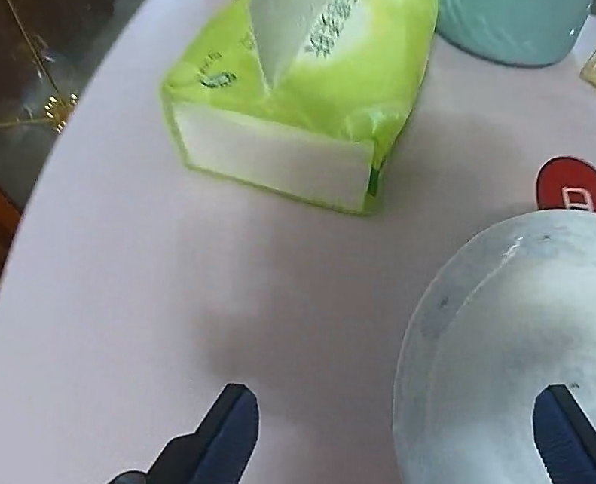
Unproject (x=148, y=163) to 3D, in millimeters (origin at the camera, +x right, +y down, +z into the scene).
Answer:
(-79, -41, 231)

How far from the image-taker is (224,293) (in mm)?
199

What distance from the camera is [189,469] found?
0.08 meters

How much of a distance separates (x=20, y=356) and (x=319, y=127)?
6.80 inches

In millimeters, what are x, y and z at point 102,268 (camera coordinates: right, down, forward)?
(-94, 11, 207)

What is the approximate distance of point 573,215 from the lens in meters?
0.18

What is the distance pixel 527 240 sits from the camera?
6.79 inches

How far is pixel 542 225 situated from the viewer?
0.17 m

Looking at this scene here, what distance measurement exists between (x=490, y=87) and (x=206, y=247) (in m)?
0.18

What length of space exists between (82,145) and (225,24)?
4.30 inches

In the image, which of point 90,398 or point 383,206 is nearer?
point 90,398

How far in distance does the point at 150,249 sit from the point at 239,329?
0.06 metres

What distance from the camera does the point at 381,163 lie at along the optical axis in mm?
179

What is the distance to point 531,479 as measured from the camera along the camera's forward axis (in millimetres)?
154

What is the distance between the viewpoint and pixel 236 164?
0.653 ft

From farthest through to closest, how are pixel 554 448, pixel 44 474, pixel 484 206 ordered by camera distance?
pixel 484 206 → pixel 44 474 → pixel 554 448

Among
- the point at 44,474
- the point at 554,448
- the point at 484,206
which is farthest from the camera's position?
the point at 484,206

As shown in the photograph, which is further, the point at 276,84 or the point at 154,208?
the point at 154,208

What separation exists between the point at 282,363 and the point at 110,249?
10.0 centimetres

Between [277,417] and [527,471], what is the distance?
0.346 ft

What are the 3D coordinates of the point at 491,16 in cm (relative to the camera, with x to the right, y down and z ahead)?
(10.2, -13.0, 22.3)

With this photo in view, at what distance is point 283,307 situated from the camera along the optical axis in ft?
0.64

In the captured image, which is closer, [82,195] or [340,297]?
[340,297]
